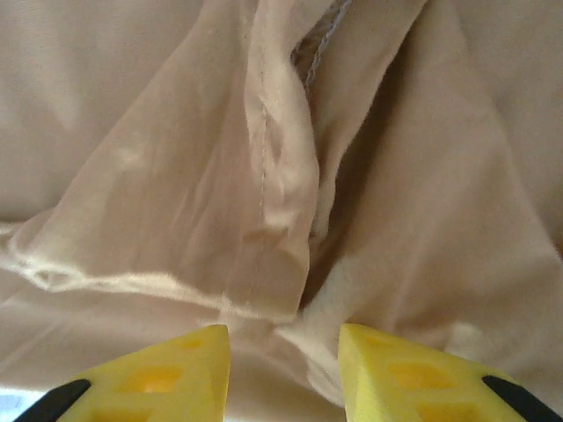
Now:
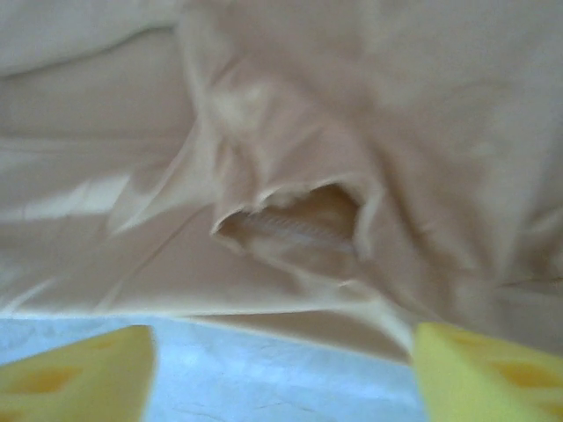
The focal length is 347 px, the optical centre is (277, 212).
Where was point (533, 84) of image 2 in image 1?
[440, 62]
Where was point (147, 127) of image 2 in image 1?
out of view
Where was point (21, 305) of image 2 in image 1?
out of view
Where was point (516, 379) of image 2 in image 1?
on the gripper
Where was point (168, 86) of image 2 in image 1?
out of view
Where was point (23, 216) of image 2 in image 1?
out of view
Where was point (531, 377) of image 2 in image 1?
on the gripper
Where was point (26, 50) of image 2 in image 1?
out of view
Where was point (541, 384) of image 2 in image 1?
on the gripper
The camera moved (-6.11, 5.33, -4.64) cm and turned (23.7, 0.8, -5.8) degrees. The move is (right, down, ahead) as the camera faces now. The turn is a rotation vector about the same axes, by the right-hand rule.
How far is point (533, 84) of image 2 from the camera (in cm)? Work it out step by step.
Same point in image 1: (440, 62)
Lens distortion: small
Corrected for the turn = (440, 62) rotated by (-23.7, -0.8, 5.8) degrees = (429, 229)
Disparity in y = 229 − 84 = 145 px
Pixels from centre = 229 − 212 = 17 px
Depth = (focal length × move down − pixels from centre × move ahead) / disparity = (347 × 5.33 − 17 × (-4.64)) / 145 = (1849.51 − (-78.88)) / 145 = 1928.39 / 145 = 13.3 cm
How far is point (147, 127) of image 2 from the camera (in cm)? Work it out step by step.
Same point in image 1: out of view, so can't triangulate
Estimated depth ≈ 16.2 cm
